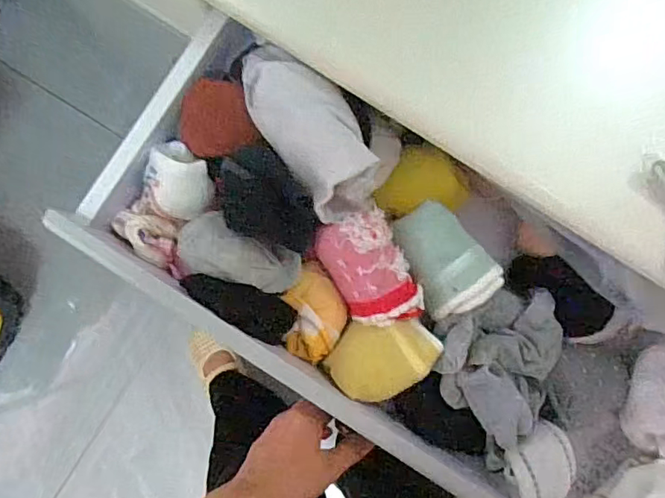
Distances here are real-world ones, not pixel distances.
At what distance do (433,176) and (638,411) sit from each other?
25.5cm

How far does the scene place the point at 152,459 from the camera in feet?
3.45

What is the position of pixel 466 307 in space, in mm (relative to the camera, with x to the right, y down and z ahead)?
(107, 47, 424)

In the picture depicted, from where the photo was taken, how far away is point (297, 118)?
41.1cm

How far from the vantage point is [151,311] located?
1.09m

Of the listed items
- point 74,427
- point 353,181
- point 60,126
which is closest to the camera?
point 353,181

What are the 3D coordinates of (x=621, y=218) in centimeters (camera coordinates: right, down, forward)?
(21.5, -2.3, 39.5)

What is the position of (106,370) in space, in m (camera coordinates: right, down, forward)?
(-0.457, 0.245, 1.073)

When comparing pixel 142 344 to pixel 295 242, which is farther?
pixel 142 344

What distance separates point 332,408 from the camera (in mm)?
431

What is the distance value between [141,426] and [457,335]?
2.788 feet

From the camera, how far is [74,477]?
105.2cm

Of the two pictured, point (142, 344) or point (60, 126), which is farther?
point (60, 126)

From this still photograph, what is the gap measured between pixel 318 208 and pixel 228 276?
0.09m

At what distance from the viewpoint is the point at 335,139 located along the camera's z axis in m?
0.41

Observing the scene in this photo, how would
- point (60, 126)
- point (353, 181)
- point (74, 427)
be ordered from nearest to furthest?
1. point (353, 181)
2. point (74, 427)
3. point (60, 126)

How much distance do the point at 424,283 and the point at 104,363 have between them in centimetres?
87.3

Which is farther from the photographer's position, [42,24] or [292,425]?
[42,24]

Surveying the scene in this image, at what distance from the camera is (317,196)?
1.366 feet

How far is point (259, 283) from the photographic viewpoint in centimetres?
43.0

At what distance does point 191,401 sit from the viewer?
1.06 metres

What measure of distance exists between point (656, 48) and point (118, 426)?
1069 mm

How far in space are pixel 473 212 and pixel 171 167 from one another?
0.27 m
